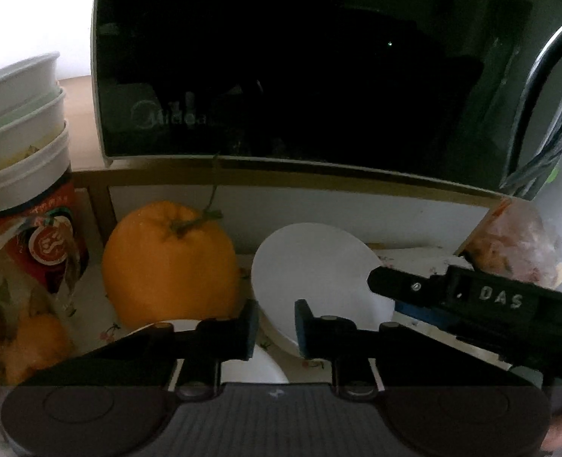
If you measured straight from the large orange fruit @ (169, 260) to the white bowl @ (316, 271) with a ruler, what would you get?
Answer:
10.4 centimetres.
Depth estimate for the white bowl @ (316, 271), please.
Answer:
20.4 centimetres.
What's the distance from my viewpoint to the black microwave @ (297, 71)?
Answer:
14.6 centimetres.
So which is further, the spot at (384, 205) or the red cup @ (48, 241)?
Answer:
The spot at (384, 205).
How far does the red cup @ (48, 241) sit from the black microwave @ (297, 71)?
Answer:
18.5 centimetres.
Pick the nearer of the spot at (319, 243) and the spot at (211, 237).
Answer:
The spot at (211, 237).
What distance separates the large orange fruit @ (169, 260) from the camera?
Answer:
15.6 centimetres.
